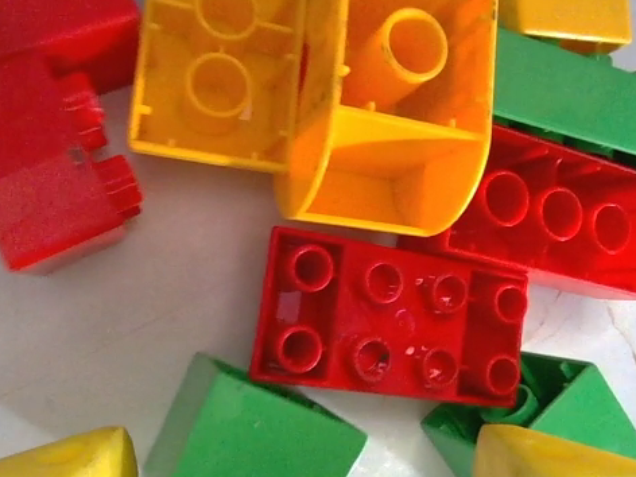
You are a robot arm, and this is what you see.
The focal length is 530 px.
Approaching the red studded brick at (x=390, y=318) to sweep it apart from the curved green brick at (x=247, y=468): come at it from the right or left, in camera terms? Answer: Left.
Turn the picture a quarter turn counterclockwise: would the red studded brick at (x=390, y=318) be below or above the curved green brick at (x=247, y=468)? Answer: Above.
